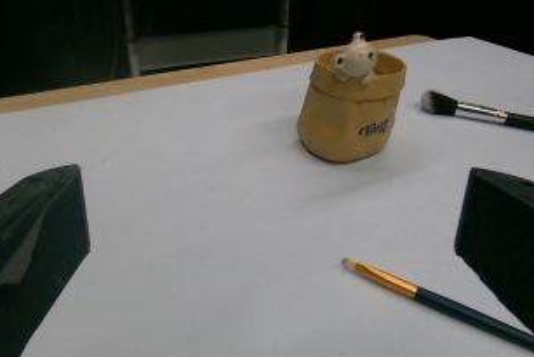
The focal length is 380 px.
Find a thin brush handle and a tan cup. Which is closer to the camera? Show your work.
Thin brush handle: at (520, 121), depth ≈ 37.2 cm
Tan cup: at (347, 121), depth ≈ 30.2 cm
Comparison: 30.2 < 37.2
Answer: tan cup
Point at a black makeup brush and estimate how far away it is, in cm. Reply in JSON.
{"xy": [439, 103], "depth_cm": 39.4}
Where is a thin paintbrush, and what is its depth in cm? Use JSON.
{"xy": [423, 295], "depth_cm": 21.1}
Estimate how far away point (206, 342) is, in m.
0.191
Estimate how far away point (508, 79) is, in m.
0.487
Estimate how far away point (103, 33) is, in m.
1.667
